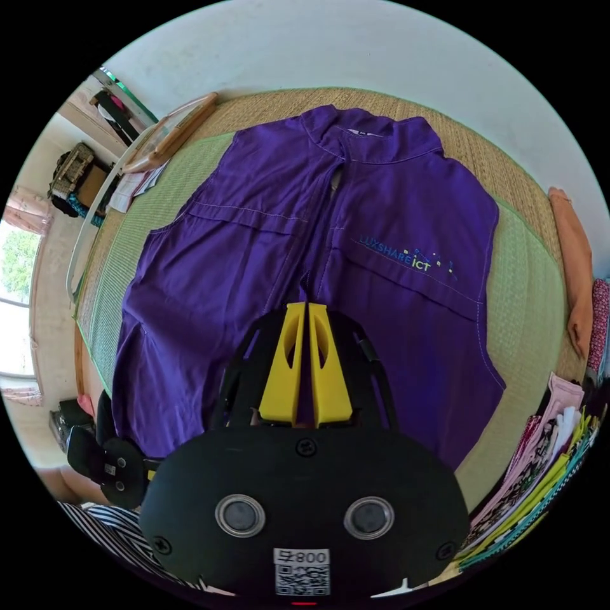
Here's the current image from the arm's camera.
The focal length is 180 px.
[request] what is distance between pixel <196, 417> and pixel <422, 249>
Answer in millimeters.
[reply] 393 millimeters.
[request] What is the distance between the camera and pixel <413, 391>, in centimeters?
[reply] 17.1 centimeters.
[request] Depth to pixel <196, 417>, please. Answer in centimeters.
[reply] 21.2 centimeters.
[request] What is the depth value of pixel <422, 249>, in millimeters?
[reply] 184 millimeters.
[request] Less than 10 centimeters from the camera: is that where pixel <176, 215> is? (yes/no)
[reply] No.
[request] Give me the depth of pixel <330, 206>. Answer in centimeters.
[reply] 20.6 centimeters.
